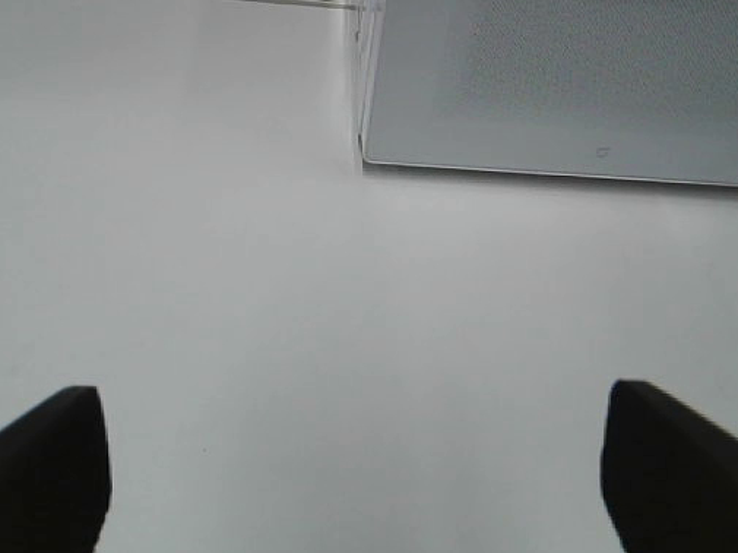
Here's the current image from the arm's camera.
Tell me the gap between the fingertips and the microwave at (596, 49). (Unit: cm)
36.0 cm
